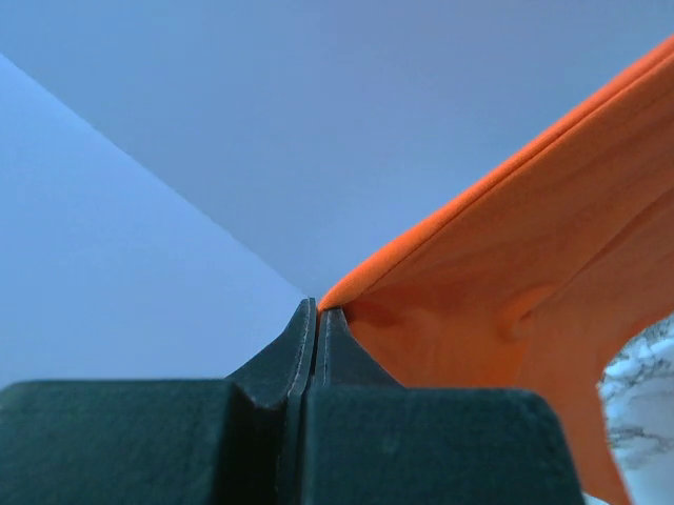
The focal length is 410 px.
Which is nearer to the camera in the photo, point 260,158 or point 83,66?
point 83,66

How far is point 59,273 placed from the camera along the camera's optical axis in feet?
1.415

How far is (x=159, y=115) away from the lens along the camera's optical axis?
61.6 centimetres

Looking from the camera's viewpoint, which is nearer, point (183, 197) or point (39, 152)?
point (39, 152)

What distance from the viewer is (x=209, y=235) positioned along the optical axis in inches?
27.83

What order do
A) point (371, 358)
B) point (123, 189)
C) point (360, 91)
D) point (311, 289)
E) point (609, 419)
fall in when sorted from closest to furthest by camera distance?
point (371, 358)
point (609, 419)
point (123, 189)
point (360, 91)
point (311, 289)

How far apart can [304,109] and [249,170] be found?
5.51 inches

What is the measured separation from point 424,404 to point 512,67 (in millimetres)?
731

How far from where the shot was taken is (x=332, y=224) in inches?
30.85

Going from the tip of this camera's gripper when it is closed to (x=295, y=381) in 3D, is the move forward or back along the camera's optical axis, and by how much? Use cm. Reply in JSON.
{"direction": "back", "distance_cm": 7.1}

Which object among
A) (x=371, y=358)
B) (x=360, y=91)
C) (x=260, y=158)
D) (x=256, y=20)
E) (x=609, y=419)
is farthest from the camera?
(x=260, y=158)

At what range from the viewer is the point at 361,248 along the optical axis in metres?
0.826

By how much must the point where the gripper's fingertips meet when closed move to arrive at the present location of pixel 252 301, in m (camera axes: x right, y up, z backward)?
(-0.142, -0.056, -0.552)

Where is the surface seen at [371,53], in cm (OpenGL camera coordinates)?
(4.6, 30.1, -60.4)

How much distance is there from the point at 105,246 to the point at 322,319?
0.475 m

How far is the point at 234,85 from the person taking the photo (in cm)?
60.5

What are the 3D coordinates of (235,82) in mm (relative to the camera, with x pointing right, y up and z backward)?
(-154, 257, -603)

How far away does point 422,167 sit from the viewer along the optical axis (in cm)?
73.0

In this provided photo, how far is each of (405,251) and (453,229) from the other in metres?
0.017

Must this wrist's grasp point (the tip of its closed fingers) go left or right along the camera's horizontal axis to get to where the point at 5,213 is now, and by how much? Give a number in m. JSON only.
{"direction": "left", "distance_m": 0.343}

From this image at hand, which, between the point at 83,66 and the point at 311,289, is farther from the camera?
the point at 311,289

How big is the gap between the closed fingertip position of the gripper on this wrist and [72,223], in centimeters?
46.0

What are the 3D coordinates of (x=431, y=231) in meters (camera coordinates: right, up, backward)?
(0.029, 0.008, -0.130)

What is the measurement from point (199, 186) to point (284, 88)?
22.2cm

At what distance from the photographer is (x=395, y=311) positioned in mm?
155

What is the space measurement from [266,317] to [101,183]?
32.4 cm

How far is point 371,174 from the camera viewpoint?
0.726 m
